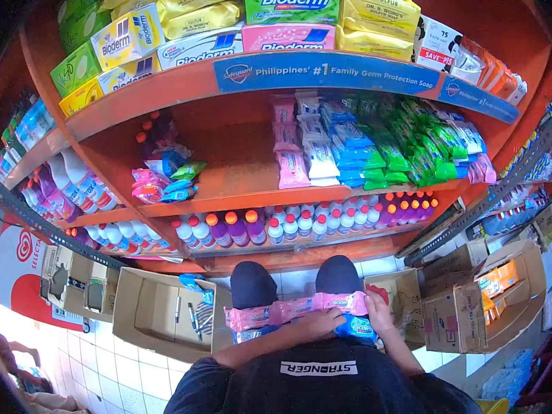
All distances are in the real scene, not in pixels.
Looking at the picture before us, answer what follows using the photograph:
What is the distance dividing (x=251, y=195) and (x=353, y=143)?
0.234m

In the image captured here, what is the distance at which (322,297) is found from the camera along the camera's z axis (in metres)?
0.501

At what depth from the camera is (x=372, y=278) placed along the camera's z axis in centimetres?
90.4

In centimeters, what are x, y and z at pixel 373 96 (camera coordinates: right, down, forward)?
(27.7, -32.1, 50.5)

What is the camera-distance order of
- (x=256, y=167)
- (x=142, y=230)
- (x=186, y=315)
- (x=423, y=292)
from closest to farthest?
(x=256, y=167) → (x=142, y=230) → (x=423, y=292) → (x=186, y=315)

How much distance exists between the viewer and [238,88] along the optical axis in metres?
0.219

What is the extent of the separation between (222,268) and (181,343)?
17.87 inches

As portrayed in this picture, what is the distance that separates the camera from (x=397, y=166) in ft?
1.321

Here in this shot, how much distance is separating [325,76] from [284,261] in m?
0.819

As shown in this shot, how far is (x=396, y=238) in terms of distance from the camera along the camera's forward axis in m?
0.875

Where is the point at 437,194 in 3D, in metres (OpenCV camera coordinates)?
(0.554, -0.046, 0.573)

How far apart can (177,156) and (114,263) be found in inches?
24.48

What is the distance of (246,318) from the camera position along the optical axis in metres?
0.454

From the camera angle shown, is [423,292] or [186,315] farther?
[186,315]

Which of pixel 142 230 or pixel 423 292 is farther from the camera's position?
pixel 423 292

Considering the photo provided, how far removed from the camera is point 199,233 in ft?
1.960

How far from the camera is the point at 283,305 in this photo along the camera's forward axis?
0.484 m

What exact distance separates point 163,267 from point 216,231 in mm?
533

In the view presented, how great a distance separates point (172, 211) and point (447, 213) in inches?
34.24

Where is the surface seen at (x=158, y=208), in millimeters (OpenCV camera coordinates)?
(-268, 2, 428)

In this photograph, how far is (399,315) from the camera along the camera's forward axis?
30.53 inches

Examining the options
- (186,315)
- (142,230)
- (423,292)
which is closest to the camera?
(142,230)
